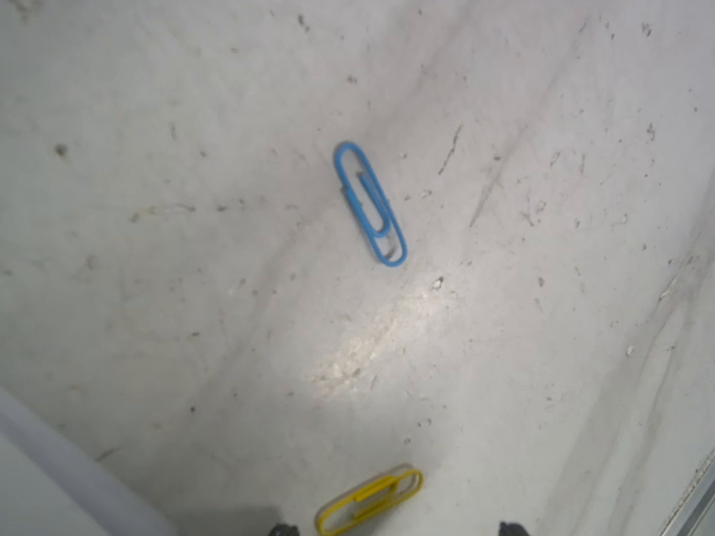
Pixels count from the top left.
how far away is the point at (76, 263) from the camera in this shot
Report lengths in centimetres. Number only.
8

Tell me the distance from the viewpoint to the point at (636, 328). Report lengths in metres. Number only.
0.15

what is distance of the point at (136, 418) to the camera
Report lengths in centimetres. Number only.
8

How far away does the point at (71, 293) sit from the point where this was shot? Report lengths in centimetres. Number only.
8

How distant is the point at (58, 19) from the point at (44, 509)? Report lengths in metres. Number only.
0.07

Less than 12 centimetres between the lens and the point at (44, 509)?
Yes

